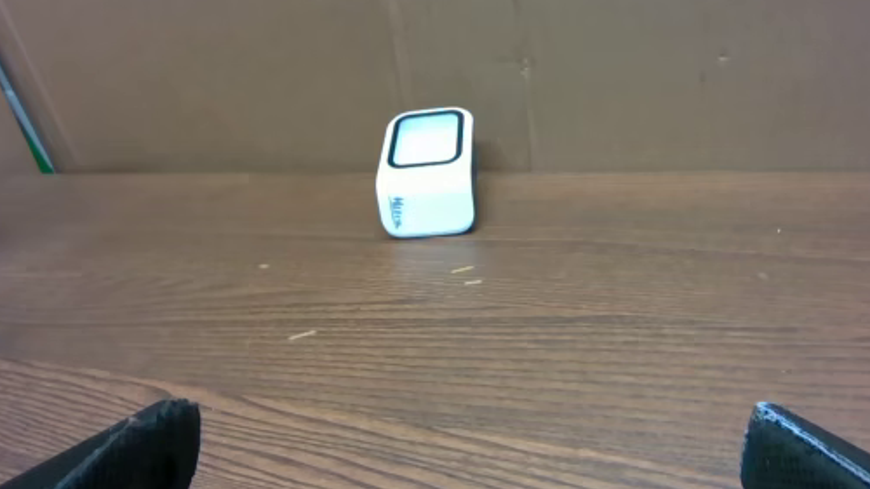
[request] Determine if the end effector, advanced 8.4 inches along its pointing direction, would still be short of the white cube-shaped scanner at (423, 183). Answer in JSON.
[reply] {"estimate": true}
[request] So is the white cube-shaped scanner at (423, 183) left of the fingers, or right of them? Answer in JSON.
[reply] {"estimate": "left"}
